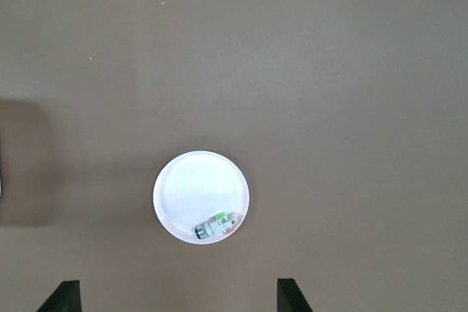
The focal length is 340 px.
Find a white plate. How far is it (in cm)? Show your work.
Position in the image: (200, 184)
Edge pixels: (153, 197), (248, 197)
Size in the image = 248 - 153 = 95 px
Actual size ≈ 18.4 cm
Distance from the camera = focal length * actual size / size in the image = 340 * 18.4 / 95 = 65.9 cm
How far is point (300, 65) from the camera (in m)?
0.612
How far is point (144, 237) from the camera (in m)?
0.680
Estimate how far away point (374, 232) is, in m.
0.659
